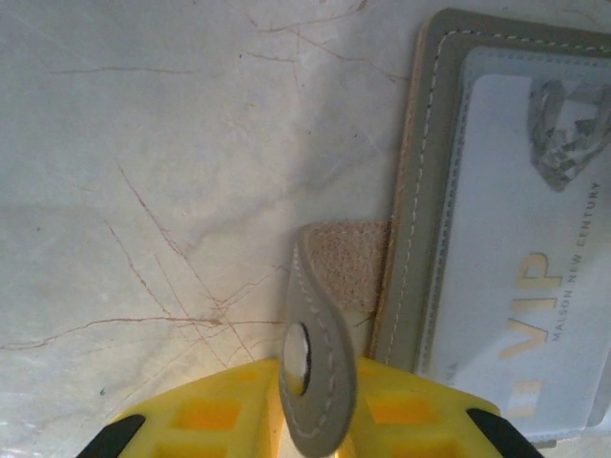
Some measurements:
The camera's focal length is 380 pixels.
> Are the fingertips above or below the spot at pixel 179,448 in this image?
above
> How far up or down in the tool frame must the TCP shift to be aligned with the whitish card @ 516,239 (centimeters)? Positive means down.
-3.3
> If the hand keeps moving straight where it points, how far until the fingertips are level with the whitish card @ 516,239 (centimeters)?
0.7
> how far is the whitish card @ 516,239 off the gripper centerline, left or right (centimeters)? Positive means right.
4.8
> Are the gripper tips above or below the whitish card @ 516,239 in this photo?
below
